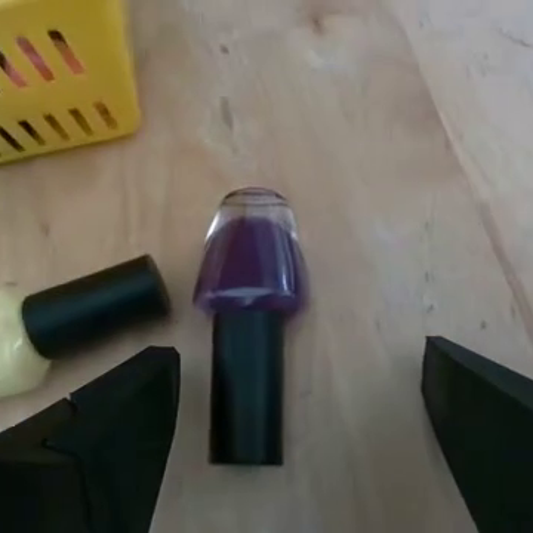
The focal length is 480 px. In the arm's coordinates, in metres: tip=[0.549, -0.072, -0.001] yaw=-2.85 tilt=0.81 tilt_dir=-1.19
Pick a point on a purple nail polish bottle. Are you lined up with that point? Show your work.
Purple nail polish bottle: at (250, 320)
Going straight down, the gripper lands at: (299, 354)
Error right in the picture ~ -0.010 m
Error up in the picture ~ 0.003 m
Picture right, in the arm's axes = (cos(yaw), sin(yaw)) = (cos(-2.85), sin(-2.85)) = (-0.958, -0.287)
Picture up, in the arm's axes = (-sin(yaw), cos(yaw)) = (0.287, -0.958)
Move = error right * picture right + error up * picture up = -0.010 * (-0.958, -0.287) + 0.003 * (0.287, -0.958) = (0.010, 0.000) m
Goal = tip + move = (0.549, -0.072) + (0.010, 0.000) = (0.559, -0.072) m
Length of the move = sqrt(0.010**2 + 0.000**2) = 0.010 m
Lined up (within 0.02 m)? 0.010 < 0.02, so yes
